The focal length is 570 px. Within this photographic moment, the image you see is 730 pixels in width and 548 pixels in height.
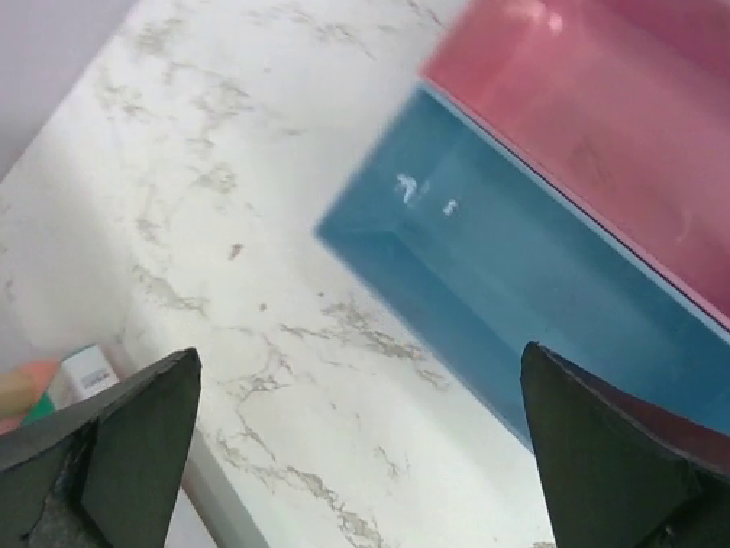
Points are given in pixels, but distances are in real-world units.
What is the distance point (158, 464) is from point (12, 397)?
0.994ft

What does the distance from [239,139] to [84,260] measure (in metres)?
0.150

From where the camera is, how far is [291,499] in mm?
326

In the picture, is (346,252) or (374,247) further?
(374,247)

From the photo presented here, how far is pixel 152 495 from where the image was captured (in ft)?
0.380

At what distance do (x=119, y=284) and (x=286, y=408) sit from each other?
0.481 feet

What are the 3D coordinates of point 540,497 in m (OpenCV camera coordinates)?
(0.084, 0.107, 0.268)

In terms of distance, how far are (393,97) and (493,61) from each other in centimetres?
5.9

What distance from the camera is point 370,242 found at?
0.874ft

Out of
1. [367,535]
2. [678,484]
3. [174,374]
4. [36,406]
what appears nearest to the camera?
[678,484]

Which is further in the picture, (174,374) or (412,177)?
(412,177)

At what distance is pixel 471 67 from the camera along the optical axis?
0.239 metres

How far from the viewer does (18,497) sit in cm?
7.2

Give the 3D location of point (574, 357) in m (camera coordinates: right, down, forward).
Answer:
(0.096, 0.038, 0.260)

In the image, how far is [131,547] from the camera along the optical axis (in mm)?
105

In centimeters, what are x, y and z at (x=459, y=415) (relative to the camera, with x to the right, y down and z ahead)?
(4.8, 7.1, 28.3)

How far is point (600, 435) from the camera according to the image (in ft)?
0.324

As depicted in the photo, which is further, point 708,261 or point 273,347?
point 273,347

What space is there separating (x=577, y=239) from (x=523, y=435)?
0.099m

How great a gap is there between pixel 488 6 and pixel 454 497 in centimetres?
22.5

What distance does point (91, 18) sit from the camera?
1.163ft

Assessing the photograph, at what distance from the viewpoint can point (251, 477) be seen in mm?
338

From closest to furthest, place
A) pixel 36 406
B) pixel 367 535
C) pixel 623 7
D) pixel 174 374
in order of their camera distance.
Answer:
1. pixel 174 374
2. pixel 623 7
3. pixel 367 535
4. pixel 36 406
